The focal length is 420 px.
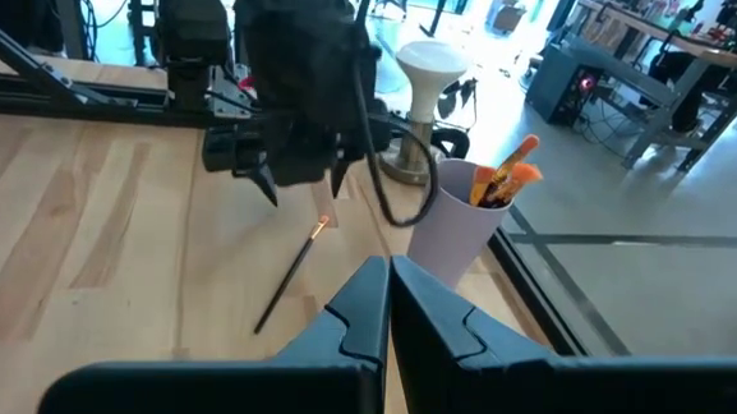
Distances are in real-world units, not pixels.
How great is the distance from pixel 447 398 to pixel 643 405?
3.1cm

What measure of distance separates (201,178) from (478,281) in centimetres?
34.6

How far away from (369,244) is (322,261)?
0.208ft

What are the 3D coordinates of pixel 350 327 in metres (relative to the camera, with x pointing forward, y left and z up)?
(0.068, 0.003, -0.020)

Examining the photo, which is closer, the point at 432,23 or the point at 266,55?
the point at 266,55

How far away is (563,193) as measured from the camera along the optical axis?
98.48 inches

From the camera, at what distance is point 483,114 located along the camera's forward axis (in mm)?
3237

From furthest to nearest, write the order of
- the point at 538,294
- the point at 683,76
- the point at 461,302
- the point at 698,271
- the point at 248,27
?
the point at 683,76, the point at 698,271, the point at 538,294, the point at 248,27, the point at 461,302

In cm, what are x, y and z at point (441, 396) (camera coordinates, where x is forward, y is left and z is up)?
(6.5, -1.1, -3.0)

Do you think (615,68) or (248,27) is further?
(615,68)

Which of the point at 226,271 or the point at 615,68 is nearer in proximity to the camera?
the point at 226,271

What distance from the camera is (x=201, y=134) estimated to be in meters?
0.567

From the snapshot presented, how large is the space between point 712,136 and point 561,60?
47.14 inches

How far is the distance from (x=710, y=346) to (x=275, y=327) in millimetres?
2084

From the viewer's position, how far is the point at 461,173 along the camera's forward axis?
39.7cm

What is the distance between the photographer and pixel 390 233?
496 millimetres

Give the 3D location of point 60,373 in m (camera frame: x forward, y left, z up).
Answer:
(0.287, 0.220, -0.119)

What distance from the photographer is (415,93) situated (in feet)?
1.750

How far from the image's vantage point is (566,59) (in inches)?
126.73

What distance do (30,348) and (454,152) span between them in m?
0.574

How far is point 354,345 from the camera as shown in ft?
0.202

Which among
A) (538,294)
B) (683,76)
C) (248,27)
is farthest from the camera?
(683,76)

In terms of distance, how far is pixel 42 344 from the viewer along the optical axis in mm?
300
